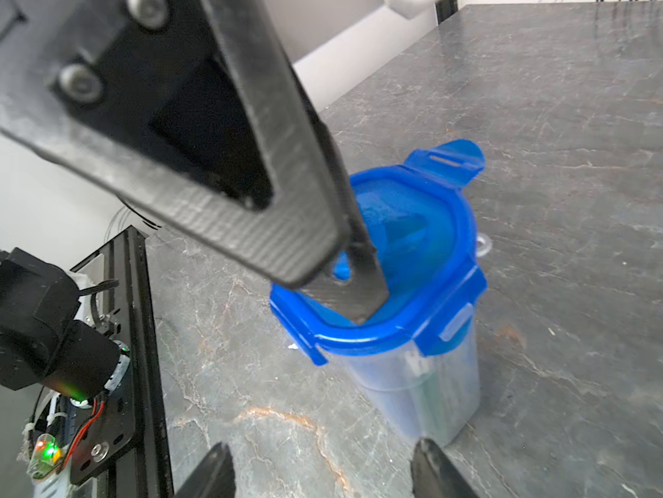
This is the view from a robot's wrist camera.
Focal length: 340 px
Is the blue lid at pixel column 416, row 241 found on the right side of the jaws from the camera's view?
Yes
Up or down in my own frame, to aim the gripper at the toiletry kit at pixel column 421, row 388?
Down
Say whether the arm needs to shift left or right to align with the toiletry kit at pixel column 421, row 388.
Right
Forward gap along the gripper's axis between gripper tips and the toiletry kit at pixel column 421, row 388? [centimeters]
5.5 cm
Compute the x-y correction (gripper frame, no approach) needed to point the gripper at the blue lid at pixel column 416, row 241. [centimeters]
Right by 3.5 cm and up by 3.6 cm
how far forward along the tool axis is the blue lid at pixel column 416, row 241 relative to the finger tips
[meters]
0.059 m
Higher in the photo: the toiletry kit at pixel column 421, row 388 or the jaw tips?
The toiletry kit at pixel column 421, row 388
